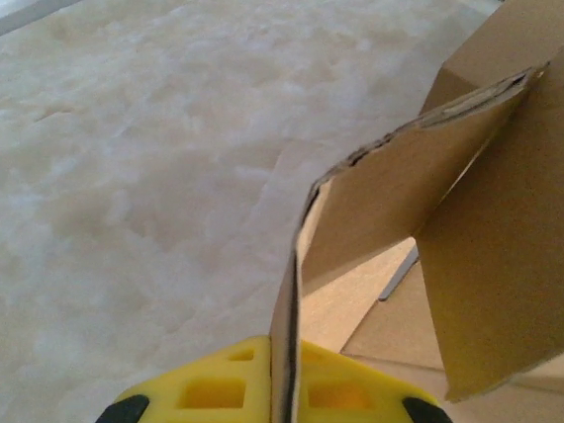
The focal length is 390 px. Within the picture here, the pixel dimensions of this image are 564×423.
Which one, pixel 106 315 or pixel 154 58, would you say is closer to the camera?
pixel 106 315

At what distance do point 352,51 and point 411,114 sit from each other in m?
0.079

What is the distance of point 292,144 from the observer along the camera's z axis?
0.917 feet

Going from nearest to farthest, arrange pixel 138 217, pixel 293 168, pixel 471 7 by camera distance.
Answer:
pixel 138 217, pixel 293 168, pixel 471 7

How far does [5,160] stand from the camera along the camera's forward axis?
0.269 m

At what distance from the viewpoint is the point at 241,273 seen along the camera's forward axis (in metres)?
0.232

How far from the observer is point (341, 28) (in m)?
0.343

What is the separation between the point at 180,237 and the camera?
9.56 inches

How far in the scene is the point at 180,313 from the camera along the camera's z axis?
0.220 meters

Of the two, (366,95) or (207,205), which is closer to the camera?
(207,205)

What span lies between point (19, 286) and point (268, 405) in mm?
225

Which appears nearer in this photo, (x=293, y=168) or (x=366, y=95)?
(x=293, y=168)

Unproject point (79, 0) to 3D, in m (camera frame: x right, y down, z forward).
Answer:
(-0.193, -0.202, 0.364)

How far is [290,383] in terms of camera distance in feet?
0.217

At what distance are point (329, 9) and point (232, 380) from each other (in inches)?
14.22

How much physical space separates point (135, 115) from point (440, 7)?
29.0cm

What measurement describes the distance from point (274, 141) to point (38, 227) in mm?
167

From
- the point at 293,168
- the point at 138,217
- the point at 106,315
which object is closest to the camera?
the point at 106,315

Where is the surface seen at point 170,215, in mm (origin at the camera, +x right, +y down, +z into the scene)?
(-72, 3, 250)

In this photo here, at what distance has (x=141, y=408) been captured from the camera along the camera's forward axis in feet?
0.197

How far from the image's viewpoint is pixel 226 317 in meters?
0.219

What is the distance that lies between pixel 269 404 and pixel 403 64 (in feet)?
1.040

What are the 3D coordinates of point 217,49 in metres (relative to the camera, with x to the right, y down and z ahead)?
(-0.055, -0.136, 0.327)
